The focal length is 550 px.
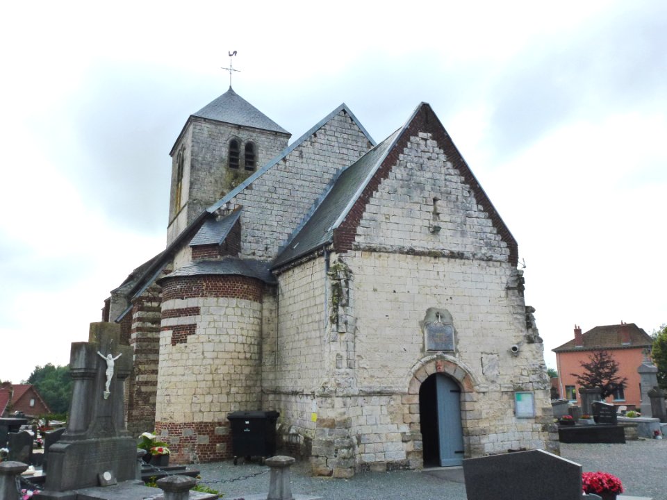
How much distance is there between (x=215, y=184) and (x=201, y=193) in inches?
29.6

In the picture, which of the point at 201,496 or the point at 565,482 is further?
the point at 201,496

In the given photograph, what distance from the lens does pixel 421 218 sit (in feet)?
45.4

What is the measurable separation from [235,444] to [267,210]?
23.0 feet

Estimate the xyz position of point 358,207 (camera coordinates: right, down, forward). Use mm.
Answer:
(604, -1018, 13125)

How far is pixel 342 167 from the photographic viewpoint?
1898cm

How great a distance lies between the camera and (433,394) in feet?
48.9

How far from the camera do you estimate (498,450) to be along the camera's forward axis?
13.0 metres

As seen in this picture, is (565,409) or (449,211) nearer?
(449,211)

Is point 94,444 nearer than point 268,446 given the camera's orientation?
Yes

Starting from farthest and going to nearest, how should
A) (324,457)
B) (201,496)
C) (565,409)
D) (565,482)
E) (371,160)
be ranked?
(565,409) > (371,160) > (324,457) > (201,496) > (565,482)

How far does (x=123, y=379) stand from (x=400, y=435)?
6069mm

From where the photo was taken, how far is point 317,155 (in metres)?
18.4

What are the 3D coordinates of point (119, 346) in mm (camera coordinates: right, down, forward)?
(-3622, 1626, 9305)

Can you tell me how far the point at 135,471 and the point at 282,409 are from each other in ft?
18.3

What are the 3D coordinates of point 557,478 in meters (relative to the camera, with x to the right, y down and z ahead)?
(2.31, 2.35, 5.67)

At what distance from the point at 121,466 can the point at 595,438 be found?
549 inches

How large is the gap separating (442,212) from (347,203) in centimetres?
251

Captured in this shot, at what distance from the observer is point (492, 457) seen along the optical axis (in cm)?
590

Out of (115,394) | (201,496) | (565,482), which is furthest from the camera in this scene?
(115,394)

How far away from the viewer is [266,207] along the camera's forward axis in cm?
1702

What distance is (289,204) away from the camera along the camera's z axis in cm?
1742

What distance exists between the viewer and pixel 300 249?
14.8 meters
